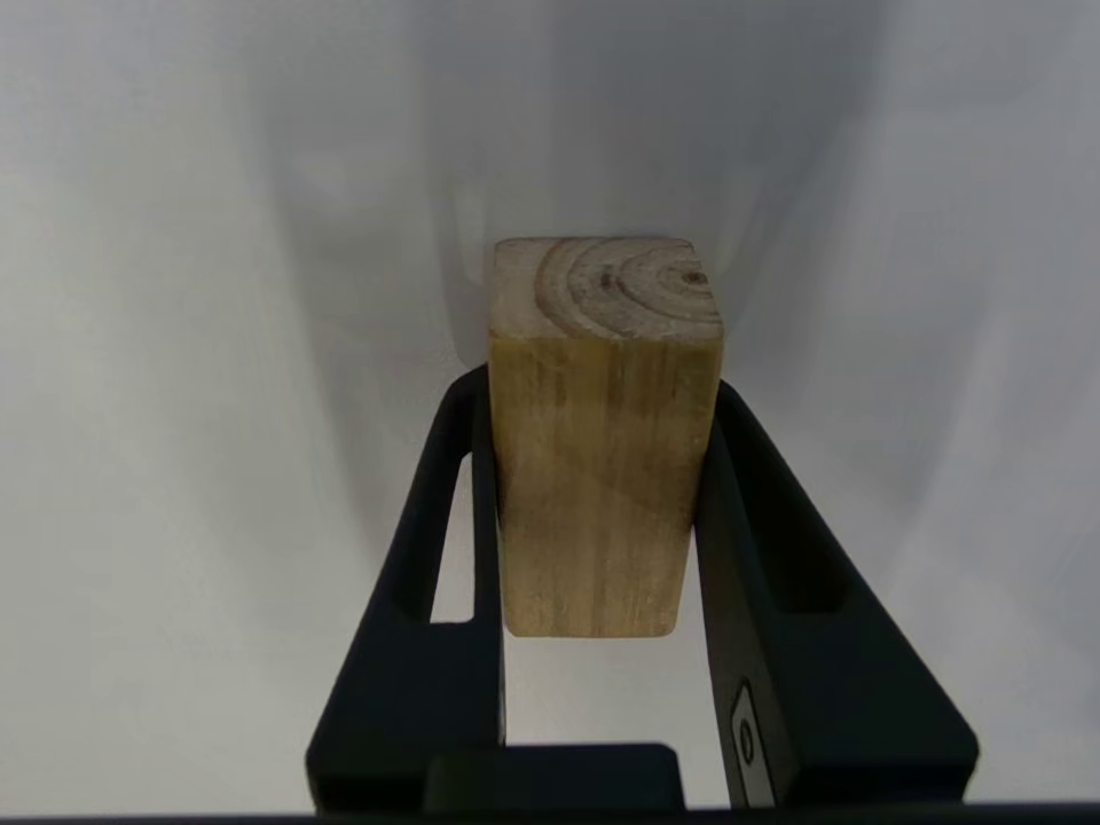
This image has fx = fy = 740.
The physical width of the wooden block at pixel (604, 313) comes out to 1 in.
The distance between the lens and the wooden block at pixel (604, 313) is 4 in.
